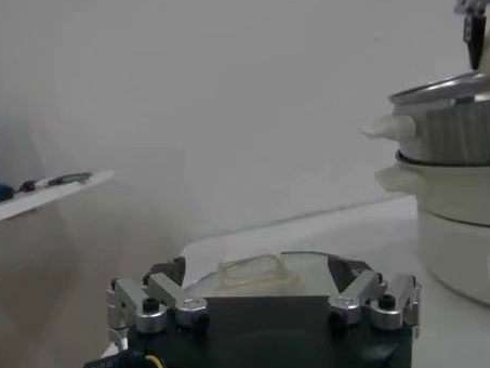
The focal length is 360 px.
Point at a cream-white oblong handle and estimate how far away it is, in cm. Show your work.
Position in the image: (393, 127)
Endpoints: (361, 128), (415, 128)
Apparent size = 415 - 361 = 54 px
Physical size: about 5.5 cm
Distance from the camera = focal length * physical size / apparent size = 360 * 5.5 / 54 = 36.7 cm
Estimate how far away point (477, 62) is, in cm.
40.4
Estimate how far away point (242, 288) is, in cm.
47.7
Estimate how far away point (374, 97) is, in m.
0.721
